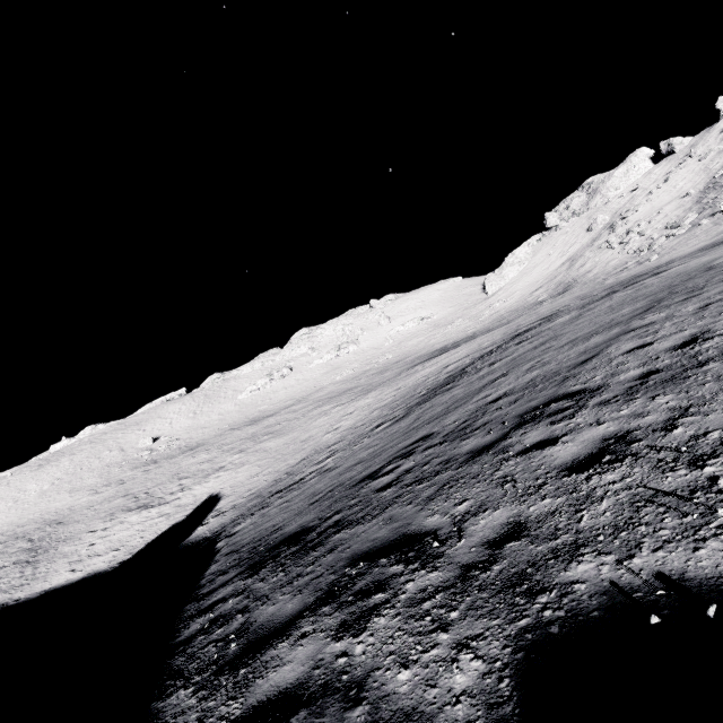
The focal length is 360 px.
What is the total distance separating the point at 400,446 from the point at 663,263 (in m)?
30.4

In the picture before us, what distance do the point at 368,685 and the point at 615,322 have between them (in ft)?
40.6

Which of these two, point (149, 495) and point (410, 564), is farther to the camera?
point (149, 495)

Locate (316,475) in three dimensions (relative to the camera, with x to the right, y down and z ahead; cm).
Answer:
(-215, 548, 1744)

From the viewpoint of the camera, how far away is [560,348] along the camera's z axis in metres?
11.5

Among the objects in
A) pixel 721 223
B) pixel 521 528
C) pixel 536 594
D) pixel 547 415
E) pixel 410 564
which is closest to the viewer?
pixel 536 594

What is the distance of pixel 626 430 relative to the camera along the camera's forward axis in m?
4.17

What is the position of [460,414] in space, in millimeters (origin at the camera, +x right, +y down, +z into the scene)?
(2811, 1494, 10281)

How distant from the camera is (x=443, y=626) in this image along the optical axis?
103 inches

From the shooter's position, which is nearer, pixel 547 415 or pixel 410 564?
pixel 410 564

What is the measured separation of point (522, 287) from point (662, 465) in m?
65.4

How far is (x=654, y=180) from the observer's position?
2051 inches

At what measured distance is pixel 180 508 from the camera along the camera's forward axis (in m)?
31.4

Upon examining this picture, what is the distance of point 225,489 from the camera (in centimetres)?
3108

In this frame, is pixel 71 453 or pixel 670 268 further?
pixel 71 453

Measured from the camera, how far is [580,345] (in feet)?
34.3

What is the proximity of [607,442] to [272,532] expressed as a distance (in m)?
8.67

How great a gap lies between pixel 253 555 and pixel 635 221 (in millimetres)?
59931

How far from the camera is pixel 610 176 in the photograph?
200ft

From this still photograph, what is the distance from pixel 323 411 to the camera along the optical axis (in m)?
41.5

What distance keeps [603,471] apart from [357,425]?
75.0 feet

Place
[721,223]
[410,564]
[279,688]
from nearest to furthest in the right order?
[279,688] → [410,564] → [721,223]

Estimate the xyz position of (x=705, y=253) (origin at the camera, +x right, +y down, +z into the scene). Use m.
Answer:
(20.55, -6.44, 21.59)
